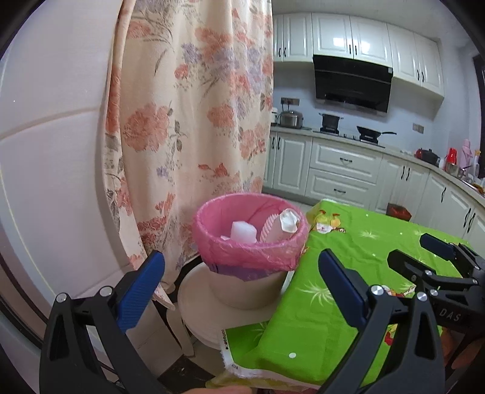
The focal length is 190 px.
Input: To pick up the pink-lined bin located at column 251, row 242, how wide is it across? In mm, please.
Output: 219 mm or so.
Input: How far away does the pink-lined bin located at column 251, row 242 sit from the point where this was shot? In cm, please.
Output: Around 32.4 cm.
